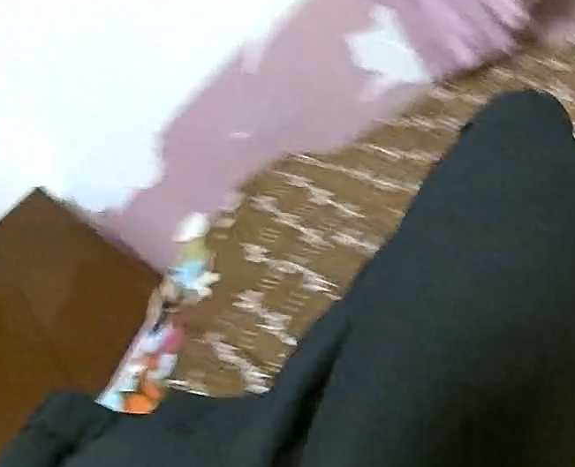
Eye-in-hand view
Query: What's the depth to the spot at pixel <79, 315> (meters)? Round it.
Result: 1.32 m
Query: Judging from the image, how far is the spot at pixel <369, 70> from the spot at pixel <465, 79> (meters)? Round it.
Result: 0.22 m
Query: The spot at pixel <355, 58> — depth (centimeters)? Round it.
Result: 109 cm
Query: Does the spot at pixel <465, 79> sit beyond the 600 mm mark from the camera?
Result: yes
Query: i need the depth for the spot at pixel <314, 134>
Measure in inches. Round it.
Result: 48 in
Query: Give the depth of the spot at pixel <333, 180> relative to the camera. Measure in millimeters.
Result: 911 mm
